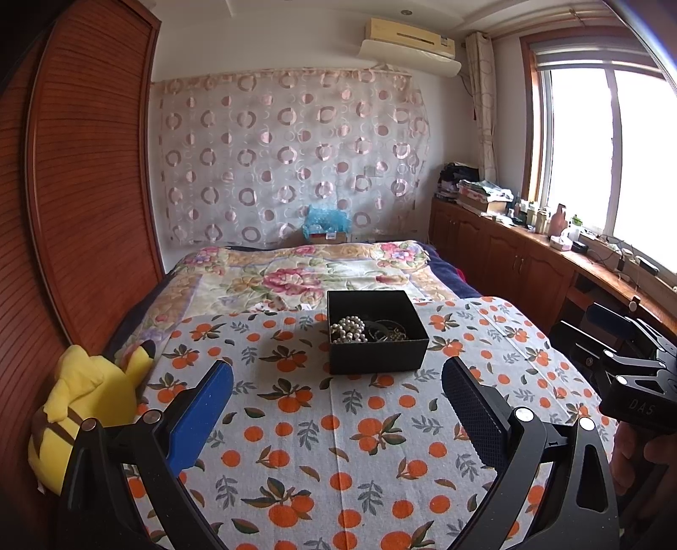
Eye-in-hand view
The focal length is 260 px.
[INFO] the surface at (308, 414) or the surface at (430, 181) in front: The surface at (308, 414)
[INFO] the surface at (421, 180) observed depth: 209 centimeters
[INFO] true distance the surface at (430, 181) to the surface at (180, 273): 209 centimeters
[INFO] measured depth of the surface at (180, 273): 113 centimeters
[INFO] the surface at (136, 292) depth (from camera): 89 centimeters
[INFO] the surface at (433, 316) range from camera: 45 centimeters
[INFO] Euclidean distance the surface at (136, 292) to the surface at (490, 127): 263 centimeters
